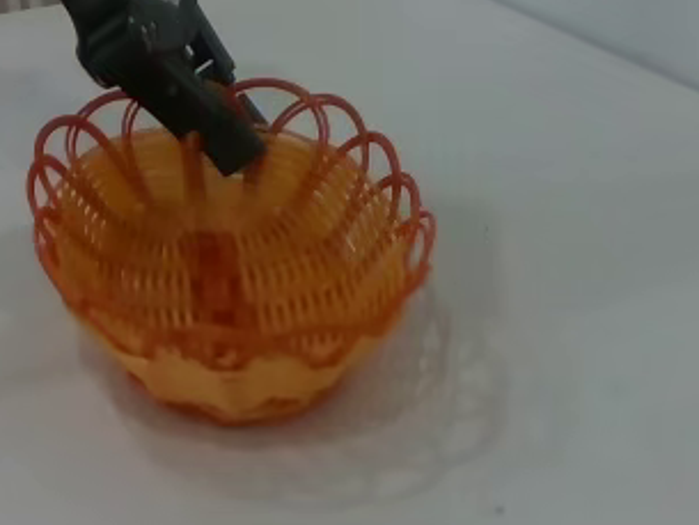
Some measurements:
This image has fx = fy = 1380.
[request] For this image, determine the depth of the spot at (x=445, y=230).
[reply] around 52.9 centimetres
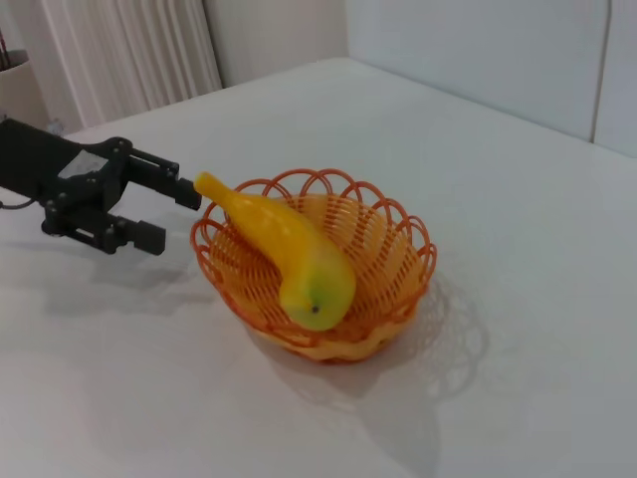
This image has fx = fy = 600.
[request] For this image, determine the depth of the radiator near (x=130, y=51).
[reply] around 166.8 centimetres
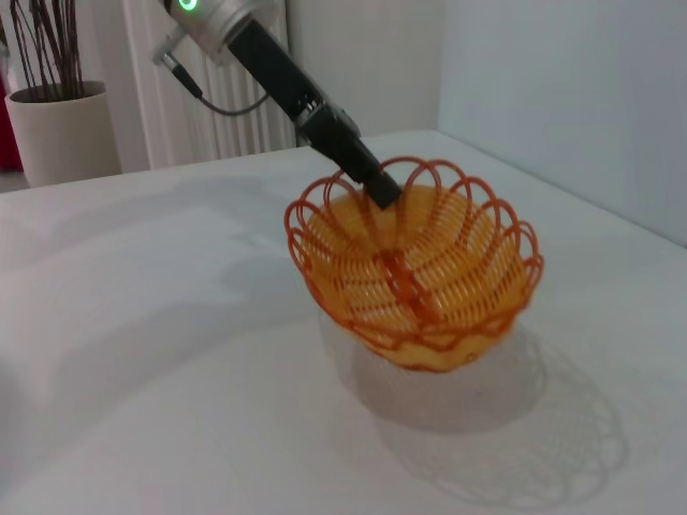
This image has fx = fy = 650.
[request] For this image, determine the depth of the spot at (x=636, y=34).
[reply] around 53.9 centimetres
